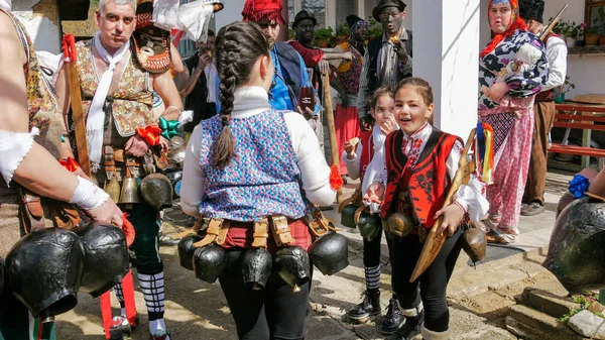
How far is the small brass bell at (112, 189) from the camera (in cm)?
326.8
